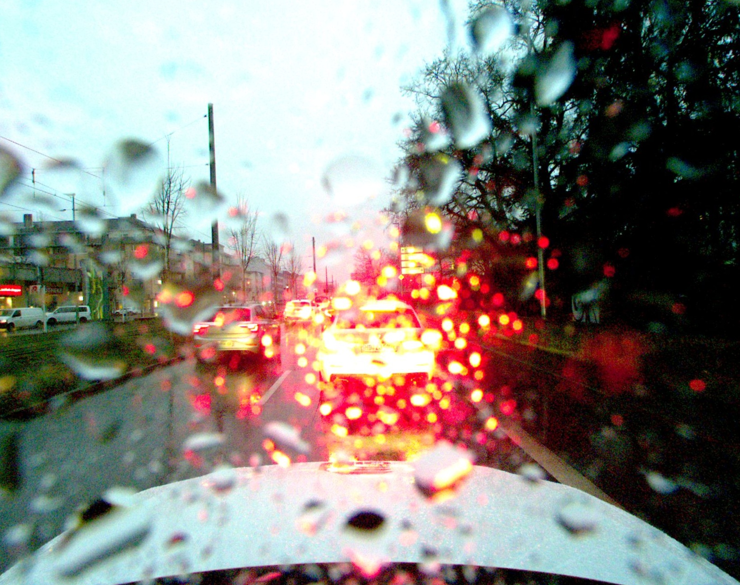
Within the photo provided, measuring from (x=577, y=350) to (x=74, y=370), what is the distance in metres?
10.0

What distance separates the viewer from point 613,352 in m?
8.03

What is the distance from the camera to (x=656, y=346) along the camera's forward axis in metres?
6.90

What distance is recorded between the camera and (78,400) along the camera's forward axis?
6.64 m

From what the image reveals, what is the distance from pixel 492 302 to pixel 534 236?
4.61 meters

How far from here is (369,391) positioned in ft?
20.9

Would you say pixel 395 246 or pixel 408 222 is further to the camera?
pixel 395 246

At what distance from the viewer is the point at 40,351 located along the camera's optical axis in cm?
1306

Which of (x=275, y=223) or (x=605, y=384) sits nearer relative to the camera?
(x=605, y=384)

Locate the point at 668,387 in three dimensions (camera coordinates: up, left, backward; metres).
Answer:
(-1.36, -4.31, -6.62)

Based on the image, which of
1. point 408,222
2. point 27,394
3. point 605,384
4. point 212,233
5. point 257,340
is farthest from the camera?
point 408,222

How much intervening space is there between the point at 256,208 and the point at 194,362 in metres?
16.4

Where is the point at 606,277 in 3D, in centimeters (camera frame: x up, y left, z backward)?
(44, -694, -1336)

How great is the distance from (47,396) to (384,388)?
498 centimetres

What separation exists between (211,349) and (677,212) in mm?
9571

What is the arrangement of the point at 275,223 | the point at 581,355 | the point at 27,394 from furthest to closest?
the point at 275,223 → the point at 581,355 → the point at 27,394

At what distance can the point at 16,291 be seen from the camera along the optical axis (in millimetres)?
47825

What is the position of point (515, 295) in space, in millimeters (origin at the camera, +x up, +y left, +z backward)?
(-99, -5572, -17316)

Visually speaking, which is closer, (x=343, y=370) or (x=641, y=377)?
(x=343, y=370)

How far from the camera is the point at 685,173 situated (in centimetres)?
753

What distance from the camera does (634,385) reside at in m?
7.23

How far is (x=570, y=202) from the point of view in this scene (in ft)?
36.8

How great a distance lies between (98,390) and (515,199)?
13265mm
